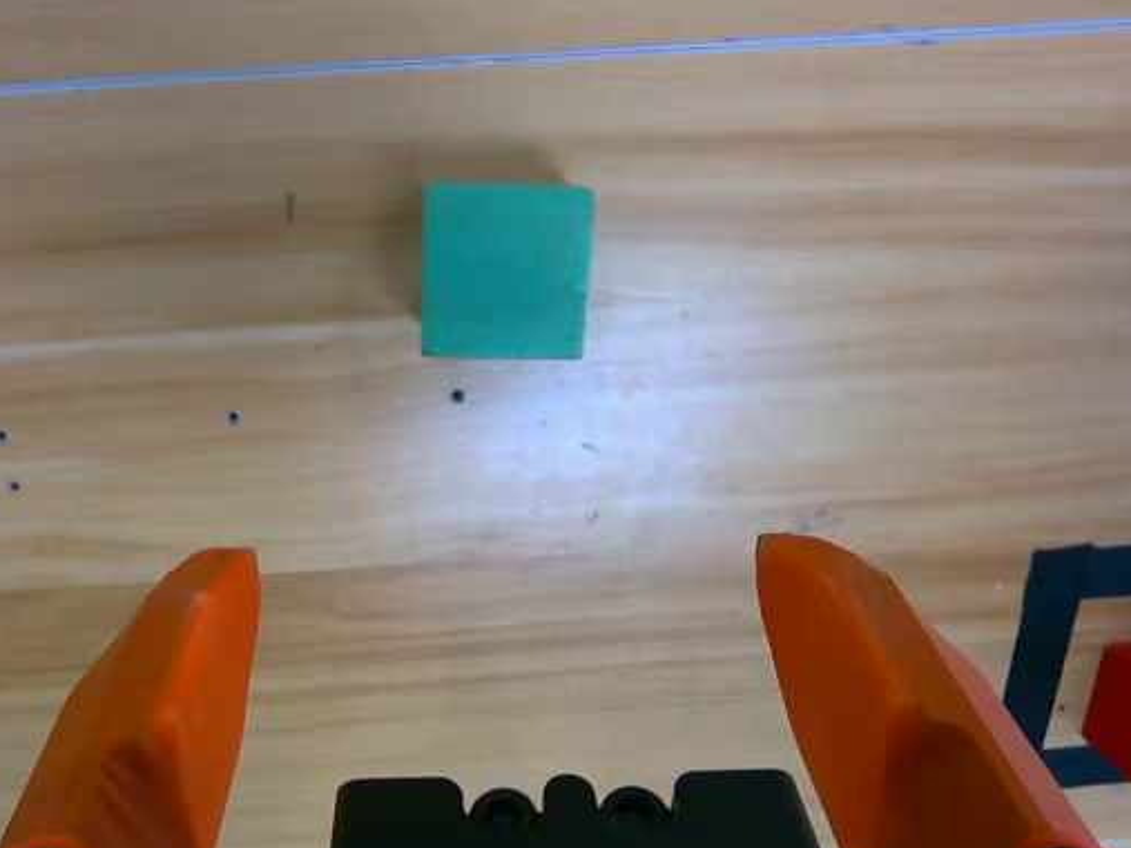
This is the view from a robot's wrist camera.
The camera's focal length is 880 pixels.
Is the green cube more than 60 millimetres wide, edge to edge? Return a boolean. false
